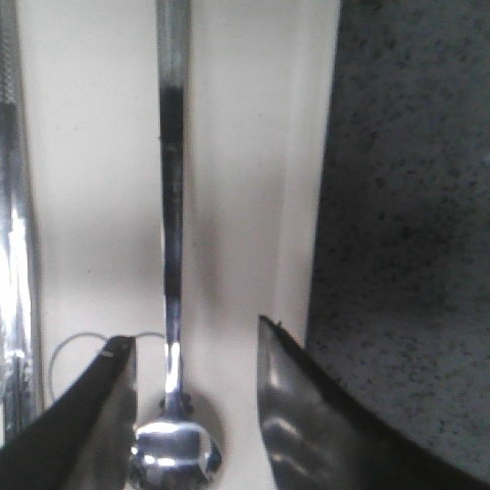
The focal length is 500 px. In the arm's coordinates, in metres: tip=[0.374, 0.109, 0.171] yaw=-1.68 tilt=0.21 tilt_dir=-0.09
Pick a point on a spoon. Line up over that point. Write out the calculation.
Spoon: at (175, 453)
Going straight down, the gripper lands at: (202, 300)
Gap right in the image ≈ -0.011 m
Gap up in the image ≈ -0.057 m
Image right, in the arm's axes = (cos(yaw), sin(yaw)) = (cos(-1.68), sin(-1.68)) = (-0.109, -0.994)
Image up, in the arm's axes = (-sin(yaw), cos(yaw)) = (0.994, -0.109)
Move = gap right · image right + gap up · image up = -0.011 · (-0.109, -0.994) + (-0.057) · (0.994, -0.109) = (-0.055, 0.017) m
New position = tip + move = (0.374, 0.109) + (-0.055, 0.017) = (0.319, 0.126) m
Length of the move = √((-0.055)² + 0.017²) = 0.058 m
Lined up before the move (within 0.02 m)? 0.058 ≥ 0.02, so no
